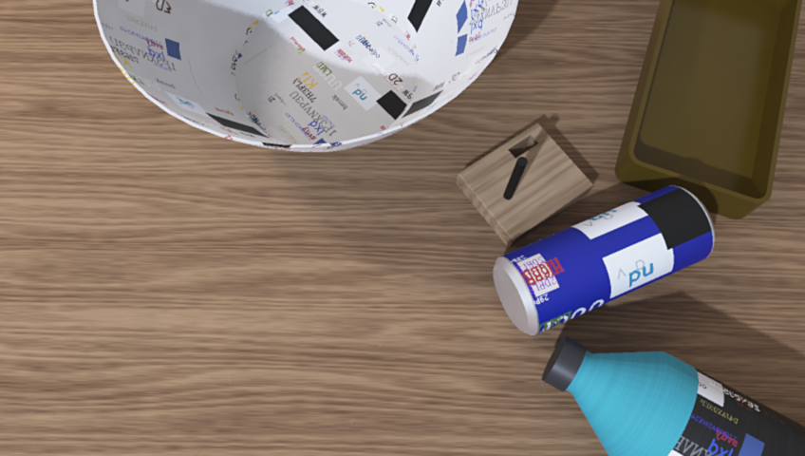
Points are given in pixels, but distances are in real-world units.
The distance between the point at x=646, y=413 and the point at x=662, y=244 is 106 millimeters.
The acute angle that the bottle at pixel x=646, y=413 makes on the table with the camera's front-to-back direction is 63 degrees.
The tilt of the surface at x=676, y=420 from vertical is 79 degrees.
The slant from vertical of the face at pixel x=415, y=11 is 29 degrees.
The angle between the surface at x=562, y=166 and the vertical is 90 degrees.
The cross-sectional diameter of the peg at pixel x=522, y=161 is 7 millimeters.
